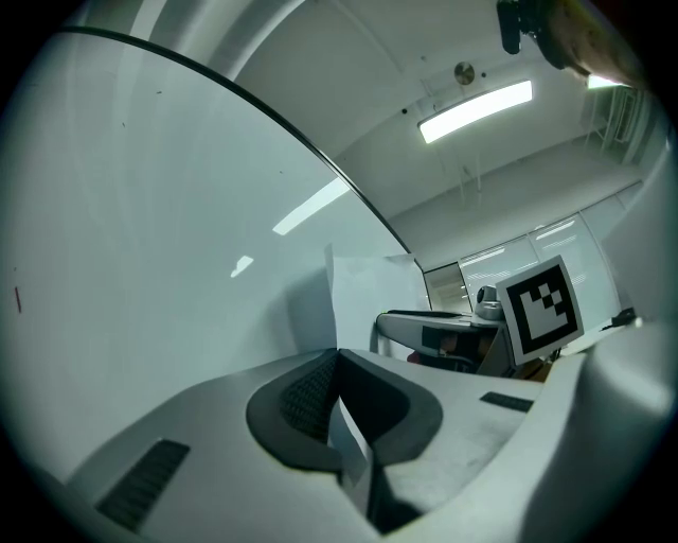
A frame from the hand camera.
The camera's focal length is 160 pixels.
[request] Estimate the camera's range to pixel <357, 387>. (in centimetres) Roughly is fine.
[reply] ~8 centimetres.
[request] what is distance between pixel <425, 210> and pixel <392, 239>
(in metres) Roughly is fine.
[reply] ~2.74 metres.
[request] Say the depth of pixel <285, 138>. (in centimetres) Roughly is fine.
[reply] ~16 centimetres.
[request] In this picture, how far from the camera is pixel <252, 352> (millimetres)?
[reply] ~76 millimetres.
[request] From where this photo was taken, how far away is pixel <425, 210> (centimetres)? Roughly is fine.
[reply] ~252 centimetres.
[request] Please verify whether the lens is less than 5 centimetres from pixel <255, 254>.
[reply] Nope.
